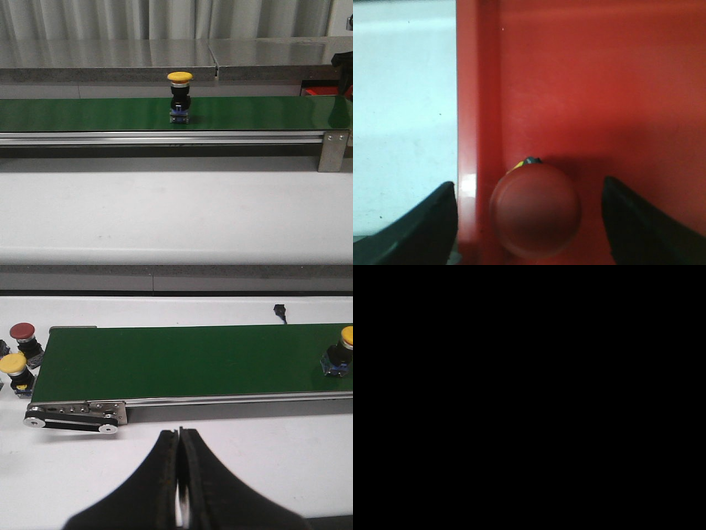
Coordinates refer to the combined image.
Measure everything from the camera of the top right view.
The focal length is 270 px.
Alignment to the red tray at 601,100, two components please: lateral and vertical. I need it in meters. Move 0.047m right and 0.022m up.
Approach-axis distance from fingertips to the red tray at 601,100, please. I need it in meters. It's 0.086m.
Determine how far the end effector tips are from the red button at 535,212. I need it in meters. roughly 0.009m
